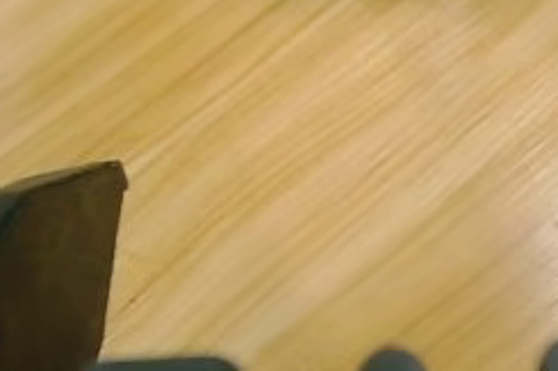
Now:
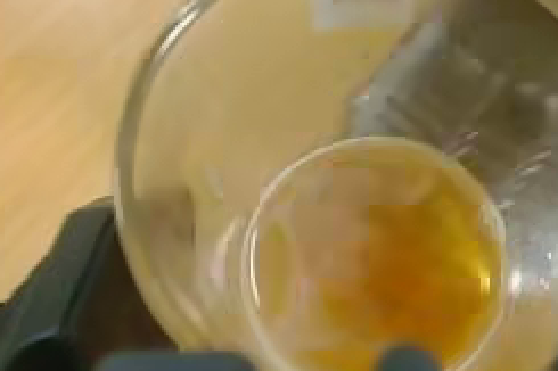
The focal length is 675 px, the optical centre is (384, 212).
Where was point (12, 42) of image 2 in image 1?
out of view
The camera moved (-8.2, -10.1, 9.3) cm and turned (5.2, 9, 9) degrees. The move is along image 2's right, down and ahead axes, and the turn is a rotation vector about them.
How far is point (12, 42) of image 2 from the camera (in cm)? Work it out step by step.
In image 1: out of view, so can't triangulate
Depth ≈ 21.4 cm
